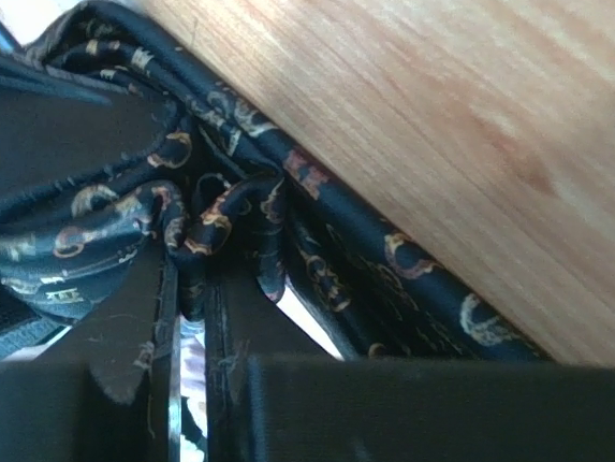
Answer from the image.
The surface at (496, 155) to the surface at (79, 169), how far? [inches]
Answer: ~3.1 inches
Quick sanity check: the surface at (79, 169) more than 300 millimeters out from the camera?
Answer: No.
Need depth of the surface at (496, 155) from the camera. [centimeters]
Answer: The depth is 6.7 centimeters.
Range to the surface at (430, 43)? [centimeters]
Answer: The camera is 6.3 centimeters from the surface at (430, 43).
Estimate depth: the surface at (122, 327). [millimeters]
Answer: 93 millimeters.
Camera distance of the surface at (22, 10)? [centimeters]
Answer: I'd estimate 27.2 centimeters.
